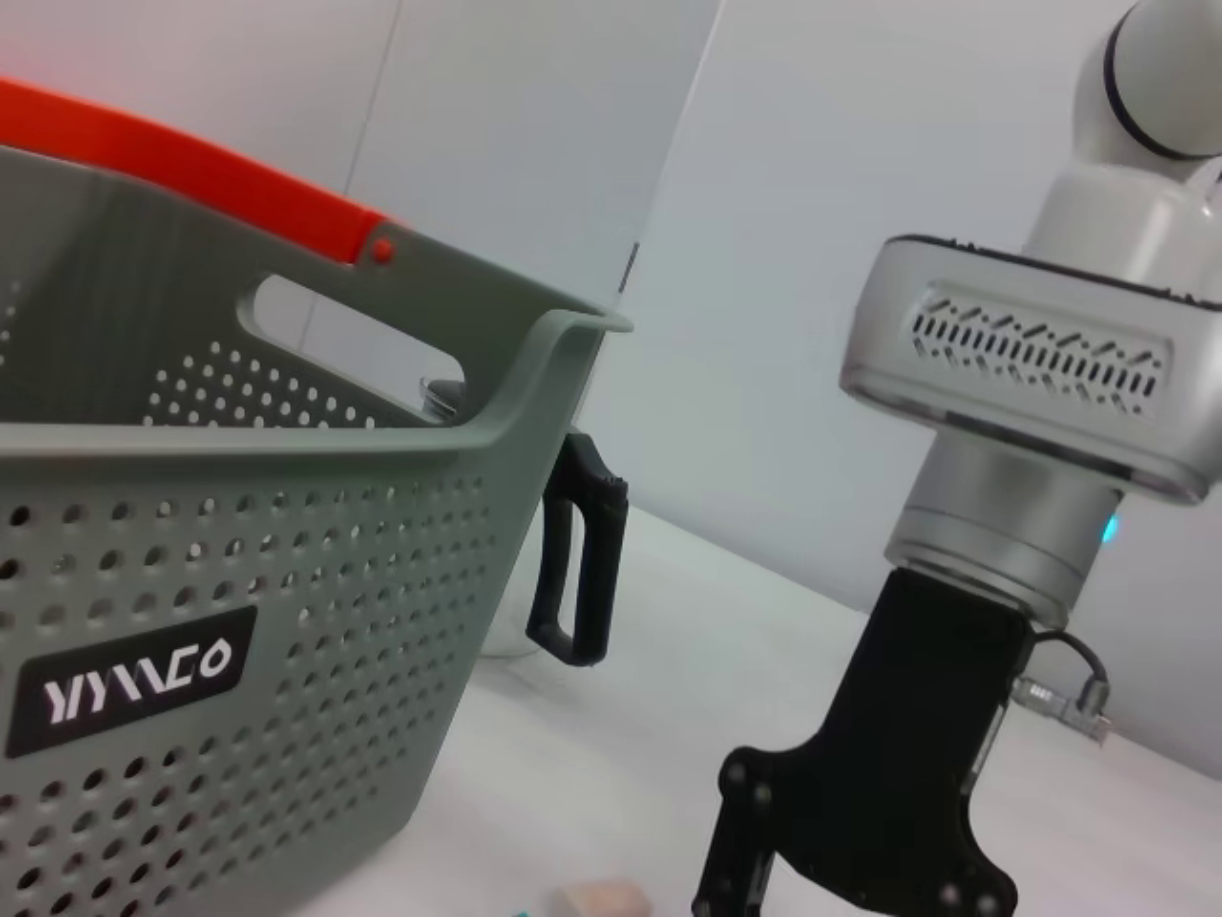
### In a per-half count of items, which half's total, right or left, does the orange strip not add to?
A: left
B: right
B

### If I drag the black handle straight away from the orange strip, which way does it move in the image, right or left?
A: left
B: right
B

